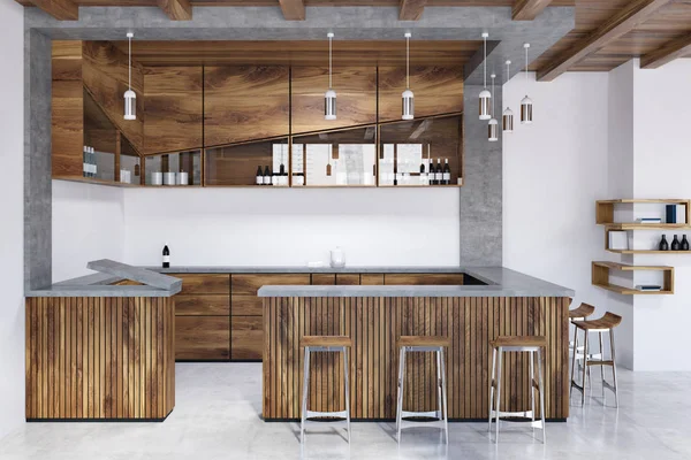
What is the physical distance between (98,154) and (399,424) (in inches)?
132

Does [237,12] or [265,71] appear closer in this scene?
[237,12]

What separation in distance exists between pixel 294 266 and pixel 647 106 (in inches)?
160

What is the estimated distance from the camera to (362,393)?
14.5ft

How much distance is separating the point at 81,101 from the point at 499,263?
4.40m

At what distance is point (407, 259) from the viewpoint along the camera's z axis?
679cm

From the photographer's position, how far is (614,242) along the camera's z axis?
6.27 metres

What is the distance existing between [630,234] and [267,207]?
3849 mm

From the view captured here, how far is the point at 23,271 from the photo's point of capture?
4426 mm

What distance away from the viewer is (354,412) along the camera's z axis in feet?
14.4

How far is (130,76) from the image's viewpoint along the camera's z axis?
587cm

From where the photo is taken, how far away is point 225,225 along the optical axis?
6.80 meters

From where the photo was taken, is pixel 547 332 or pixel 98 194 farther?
pixel 98 194

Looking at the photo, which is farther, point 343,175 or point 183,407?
point 343,175

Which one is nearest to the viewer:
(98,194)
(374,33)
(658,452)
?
(658,452)

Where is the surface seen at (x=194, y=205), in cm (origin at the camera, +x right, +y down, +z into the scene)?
(-171, -28, 679)

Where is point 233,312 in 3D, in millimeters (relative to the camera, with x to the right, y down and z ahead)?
(-1175, 861, 6301)

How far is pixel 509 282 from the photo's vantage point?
487cm

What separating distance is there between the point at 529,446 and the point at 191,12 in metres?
3.85

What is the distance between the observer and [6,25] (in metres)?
4.24

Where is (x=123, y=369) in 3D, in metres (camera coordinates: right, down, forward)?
(-1.63, 1.03, 4.42)

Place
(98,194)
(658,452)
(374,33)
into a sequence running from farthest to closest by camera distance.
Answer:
(98,194), (374,33), (658,452)

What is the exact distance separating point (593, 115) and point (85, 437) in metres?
5.79
